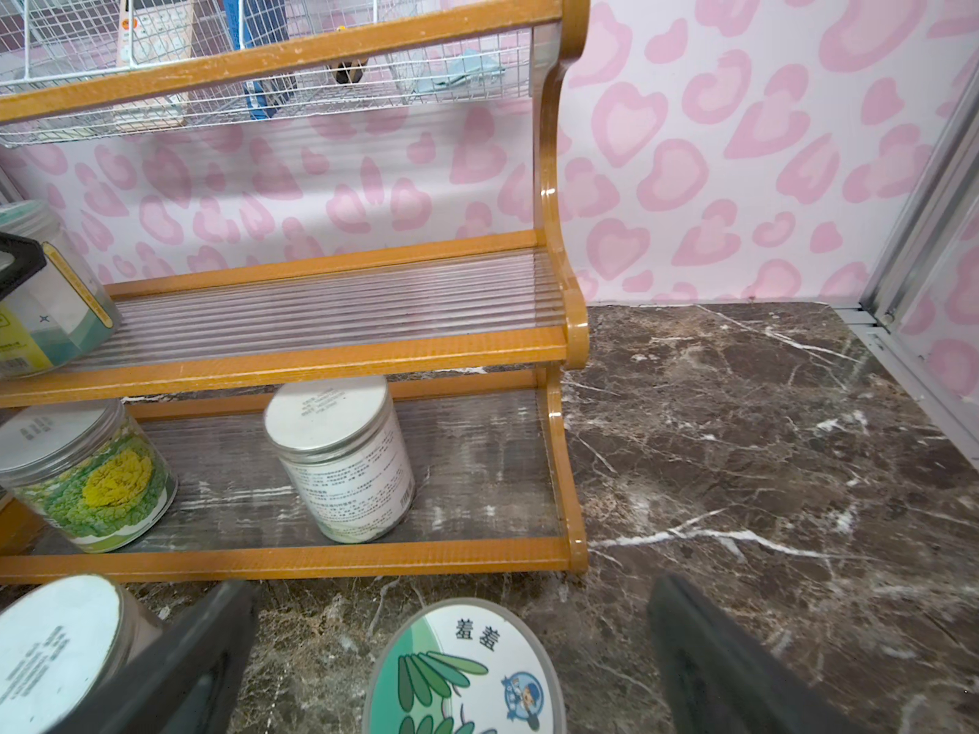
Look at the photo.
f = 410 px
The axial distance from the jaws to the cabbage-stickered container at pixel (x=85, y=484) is 17.0 cm.
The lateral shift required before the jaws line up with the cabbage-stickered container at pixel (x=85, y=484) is 26.7 cm left.
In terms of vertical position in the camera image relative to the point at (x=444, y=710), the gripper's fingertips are further up.
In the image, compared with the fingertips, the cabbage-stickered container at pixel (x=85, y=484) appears higher.
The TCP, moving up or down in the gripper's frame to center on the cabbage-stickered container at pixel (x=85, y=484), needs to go 11.8 cm down.
